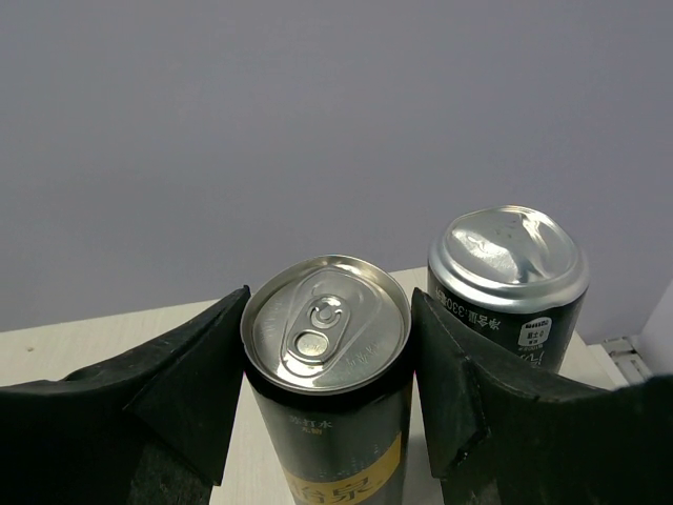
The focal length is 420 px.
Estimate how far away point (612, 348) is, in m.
0.69
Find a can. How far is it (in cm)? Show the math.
Pixel: (506, 268)
Edges: (443, 233), (578, 312)
Size in the image = √((578 − 443)² + (312 − 233)²) = 156 px
True size ≈ 5.2 cm
Depth = focal length × true size / size in the image = 420 × 5.2 / 156 = 14.0 cm
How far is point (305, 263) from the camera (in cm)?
13.9
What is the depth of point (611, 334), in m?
0.69
